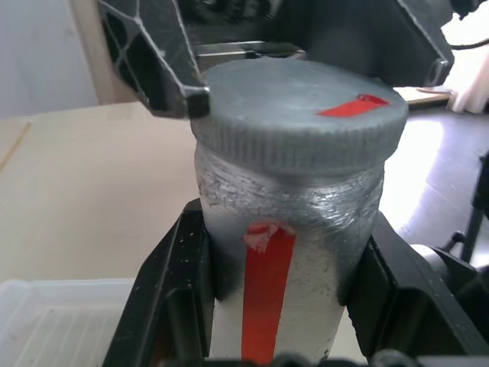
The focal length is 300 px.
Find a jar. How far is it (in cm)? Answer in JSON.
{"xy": [286, 252], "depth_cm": 6.0}
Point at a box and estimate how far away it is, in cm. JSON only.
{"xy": [69, 321], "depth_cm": 22.5}
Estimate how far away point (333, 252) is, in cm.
6.2
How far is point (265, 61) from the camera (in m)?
0.074
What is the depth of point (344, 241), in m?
0.061
